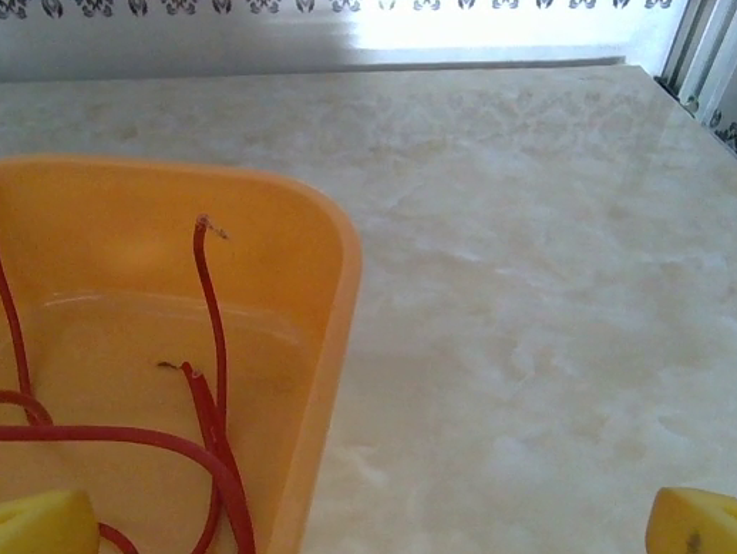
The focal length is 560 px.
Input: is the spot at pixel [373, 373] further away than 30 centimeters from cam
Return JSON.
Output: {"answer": false}
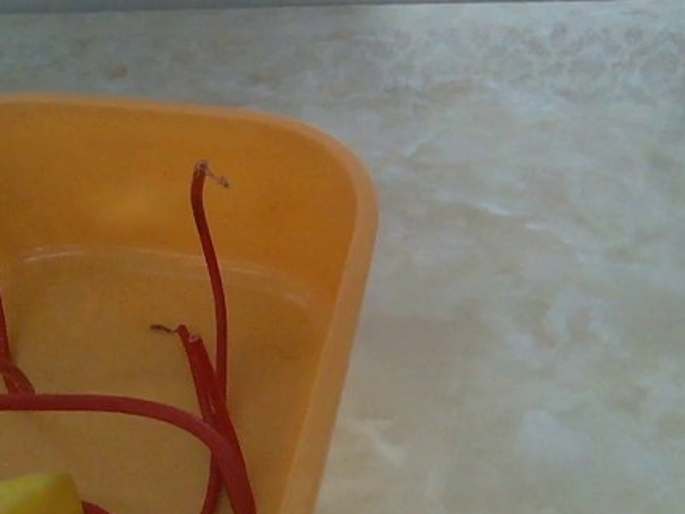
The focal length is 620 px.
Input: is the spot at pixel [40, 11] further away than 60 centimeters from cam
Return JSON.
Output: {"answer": false}
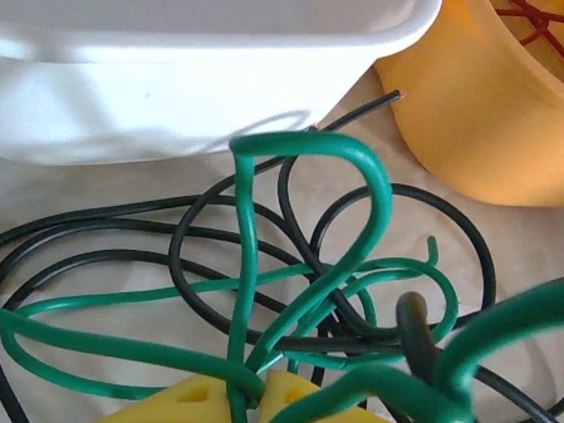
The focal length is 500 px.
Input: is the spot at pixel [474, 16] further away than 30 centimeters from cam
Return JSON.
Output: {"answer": false}
